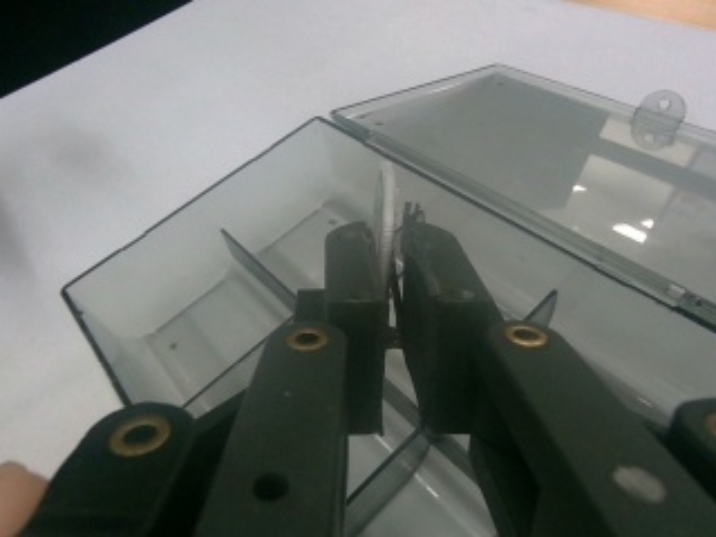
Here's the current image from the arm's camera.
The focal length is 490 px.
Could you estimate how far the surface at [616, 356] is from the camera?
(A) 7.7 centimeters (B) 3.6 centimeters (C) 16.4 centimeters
(C)
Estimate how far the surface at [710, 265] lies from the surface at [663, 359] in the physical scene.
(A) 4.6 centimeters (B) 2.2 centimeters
(A)
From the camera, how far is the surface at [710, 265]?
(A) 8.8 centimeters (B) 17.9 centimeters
(B)
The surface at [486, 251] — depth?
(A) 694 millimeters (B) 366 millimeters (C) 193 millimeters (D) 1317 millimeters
(C)
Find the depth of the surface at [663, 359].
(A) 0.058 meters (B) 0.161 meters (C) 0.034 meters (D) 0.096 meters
(B)
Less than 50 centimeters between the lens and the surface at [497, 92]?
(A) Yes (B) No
(A)
